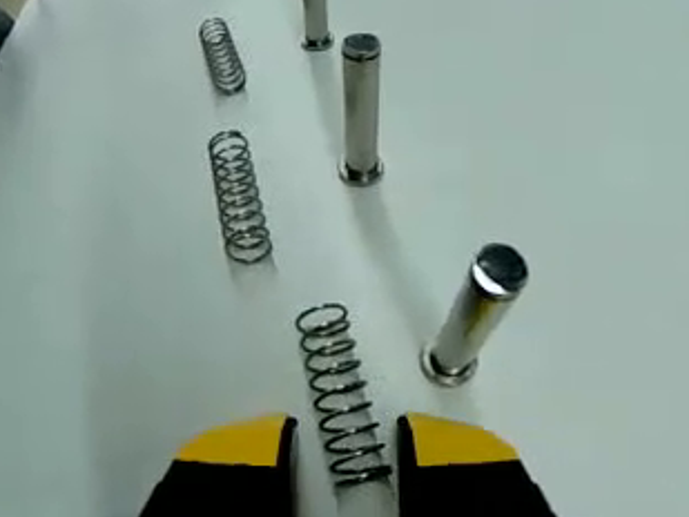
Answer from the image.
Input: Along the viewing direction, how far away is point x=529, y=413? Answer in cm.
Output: I'd say 13 centimeters.
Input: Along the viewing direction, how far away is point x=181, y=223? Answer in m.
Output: Approximately 0.16 meters.
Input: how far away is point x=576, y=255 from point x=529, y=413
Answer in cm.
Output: Looks like 6 centimeters.
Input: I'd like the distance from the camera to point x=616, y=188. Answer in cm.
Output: Looks like 17 centimeters.
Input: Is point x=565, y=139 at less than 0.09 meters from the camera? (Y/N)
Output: N
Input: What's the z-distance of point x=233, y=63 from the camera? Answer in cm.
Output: Maybe 20 centimeters.
